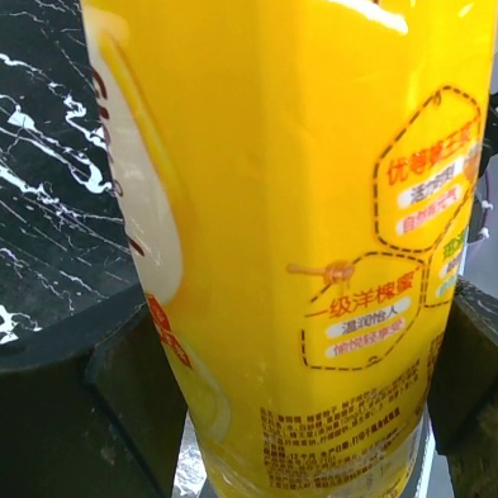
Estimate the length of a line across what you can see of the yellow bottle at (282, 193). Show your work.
Actual size ≈ 5.5 cm
Edge pixels: (118, 193), (472, 193)
Size in pixels = 472 - 118 = 354 px
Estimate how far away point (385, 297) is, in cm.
7.7
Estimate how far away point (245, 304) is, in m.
0.073
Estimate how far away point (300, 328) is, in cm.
7.4
